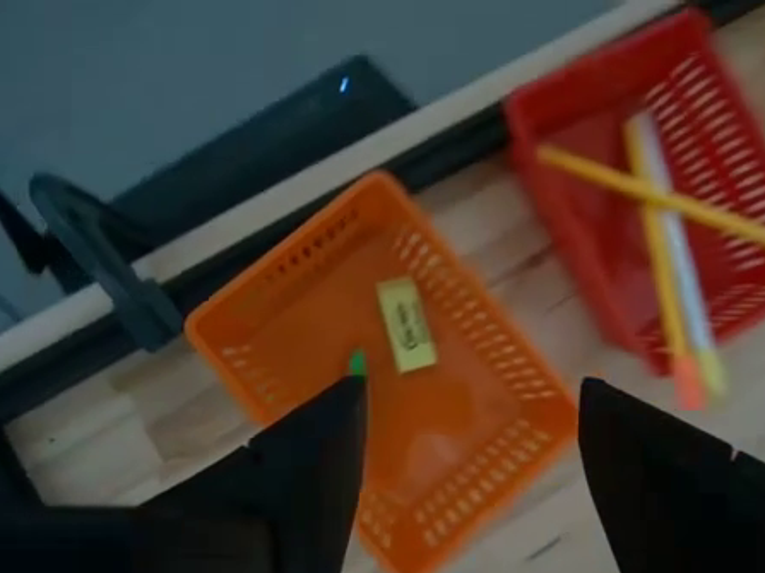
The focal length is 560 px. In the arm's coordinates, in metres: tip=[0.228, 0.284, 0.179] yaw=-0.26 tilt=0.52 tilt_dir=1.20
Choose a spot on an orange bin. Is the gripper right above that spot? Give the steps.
Orange bin: at (471, 426)
Going straight down, the gripper lands at: (430, 408)
Gap right in the picture ~ 0.022 m
Gap up in the picture ~ -0.010 m
Picture right, in the arm's axes = (cos(yaw), sin(yaw)) = (cos(-0.26), sin(-0.26)) = (0.966, -0.257)
Picture up, in the arm's axes = (-sin(yaw), cos(yaw)) = (0.257, 0.966)
Move = gap right * picture right + gap up * picture up = 0.022 * (0.966, -0.257) + (-0.010) * (0.257, 0.966) = (0.019, -0.015) m
Target = tip + move = (0.228, 0.284) + (0.019, -0.015) = (0.247, 0.269) m
Length of the move = sqrt(0.019**2 + (-0.015)**2) = 0.024 m
Lined up (within 0.02 m)? 0.024 >= 0.02, so no
